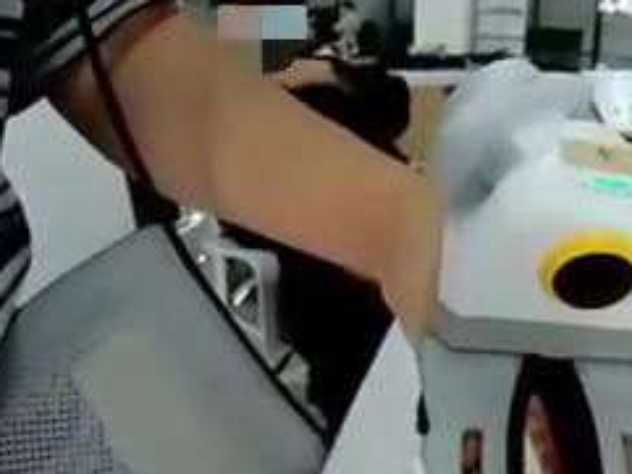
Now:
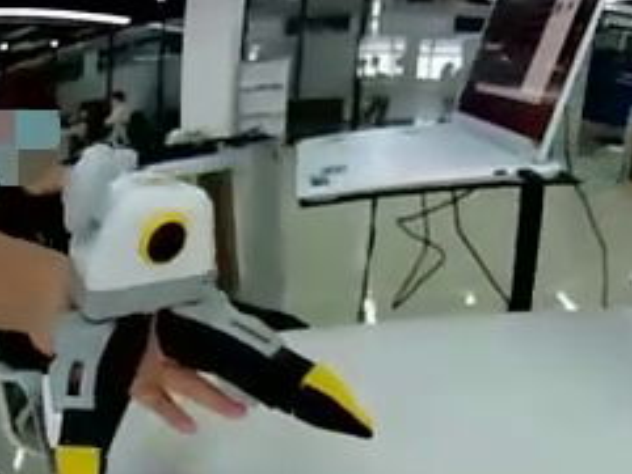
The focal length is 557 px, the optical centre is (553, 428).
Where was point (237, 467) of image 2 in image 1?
hidden
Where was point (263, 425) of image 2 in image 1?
hidden
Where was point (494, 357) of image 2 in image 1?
out of view
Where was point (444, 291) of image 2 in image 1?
out of view
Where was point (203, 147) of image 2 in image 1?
[447, 61]
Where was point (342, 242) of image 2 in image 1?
hidden
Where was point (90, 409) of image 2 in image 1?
moved
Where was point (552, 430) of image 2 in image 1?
out of view
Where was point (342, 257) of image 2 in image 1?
hidden
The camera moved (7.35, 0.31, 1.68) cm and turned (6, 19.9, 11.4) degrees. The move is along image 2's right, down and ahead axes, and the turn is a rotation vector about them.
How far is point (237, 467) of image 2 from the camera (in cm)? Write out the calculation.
Same point in image 1: hidden, so can't triangulate
Depth ≈ 33.6 cm
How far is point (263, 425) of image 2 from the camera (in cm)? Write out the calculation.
Same point in image 1: hidden, so can't triangulate
Depth ≈ 37.7 cm
